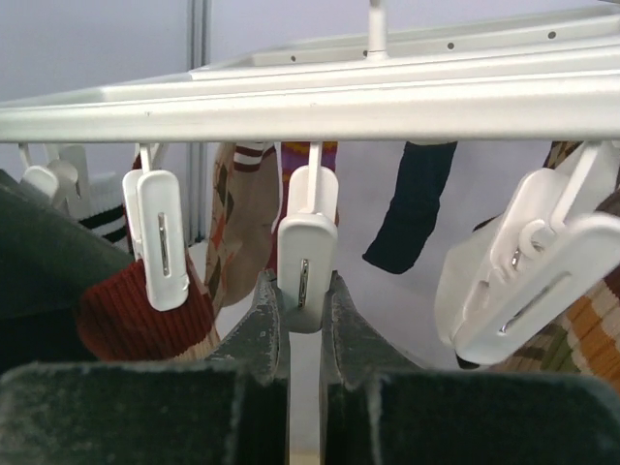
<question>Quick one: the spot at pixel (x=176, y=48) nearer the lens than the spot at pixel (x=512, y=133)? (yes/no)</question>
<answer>no</answer>
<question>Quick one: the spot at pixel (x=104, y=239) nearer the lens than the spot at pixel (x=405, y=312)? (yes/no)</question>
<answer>yes</answer>
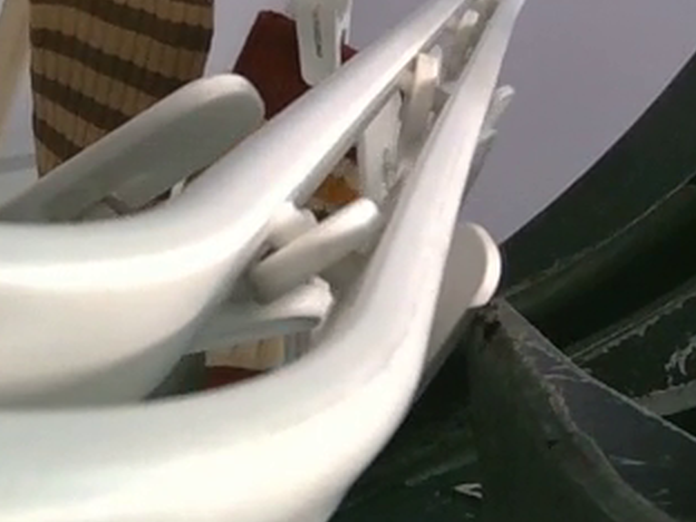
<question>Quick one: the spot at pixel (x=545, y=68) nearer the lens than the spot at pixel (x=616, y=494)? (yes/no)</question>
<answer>no</answer>
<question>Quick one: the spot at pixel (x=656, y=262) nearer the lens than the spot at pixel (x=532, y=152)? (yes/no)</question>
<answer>yes</answer>
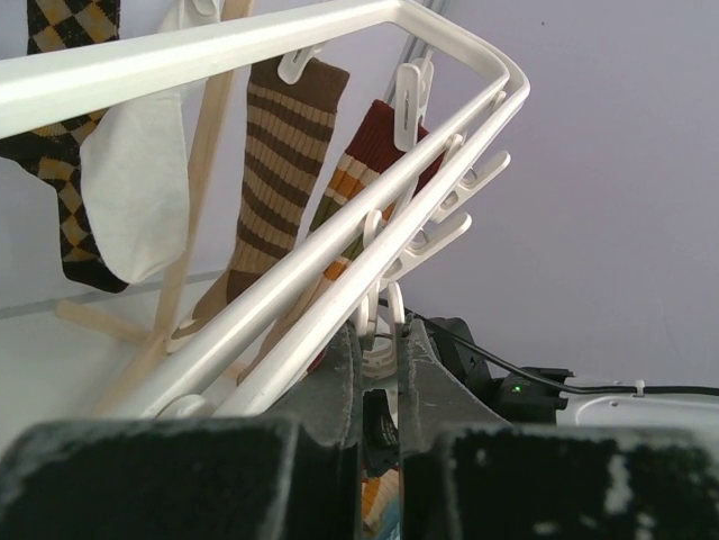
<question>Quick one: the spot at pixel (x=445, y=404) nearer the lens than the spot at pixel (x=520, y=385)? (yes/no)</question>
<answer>yes</answer>
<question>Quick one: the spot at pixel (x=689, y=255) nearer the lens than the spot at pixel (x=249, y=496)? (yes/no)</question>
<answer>no</answer>
